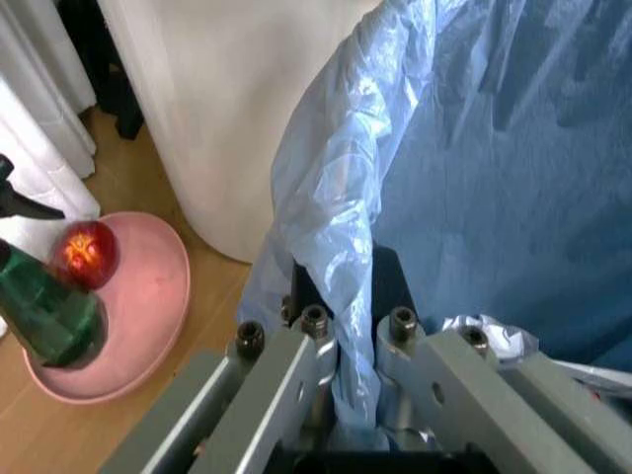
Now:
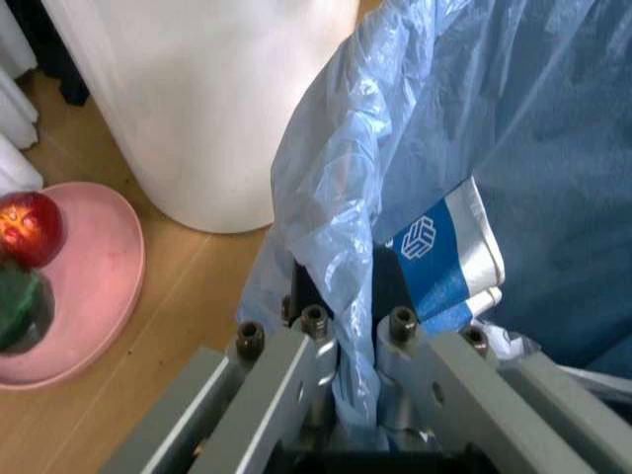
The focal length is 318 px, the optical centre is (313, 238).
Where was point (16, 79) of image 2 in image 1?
[78, 114]
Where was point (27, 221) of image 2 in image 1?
[90, 248]
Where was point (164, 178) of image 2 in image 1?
[212, 211]
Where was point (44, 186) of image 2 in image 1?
[101, 214]
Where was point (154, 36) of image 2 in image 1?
[221, 92]
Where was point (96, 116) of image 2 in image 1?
[146, 148]
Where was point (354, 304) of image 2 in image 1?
moved
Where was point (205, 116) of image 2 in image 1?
[258, 160]
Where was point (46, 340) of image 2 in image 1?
[101, 358]
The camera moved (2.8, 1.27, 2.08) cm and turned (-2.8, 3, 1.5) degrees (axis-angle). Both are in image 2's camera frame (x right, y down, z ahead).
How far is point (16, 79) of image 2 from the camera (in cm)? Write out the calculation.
Match in image 1: (78, 114)
Lens distortion: small, but non-square pixels can throw off triangulation
Depth by eye ≈ 52.9 cm
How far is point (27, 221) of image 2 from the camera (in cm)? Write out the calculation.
Match in image 1: (90, 248)
Lens distortion: small
Without the rotation = (90, 248) rotated by (2.8, -3, -1.5) degrees = (65, 239)
Parallax in x = 65 - 27 = 38 px
Pixels from centre = 65 - 313 = -248 px
Depth = (focal length * move right - pixels from centre * move ahead) / parallax = (318 * 2.8 - (-248) * 2.08) / 38 = (890.4 - (-515.84)) / 38 = 1406.24 / 38 = 37.0 cm
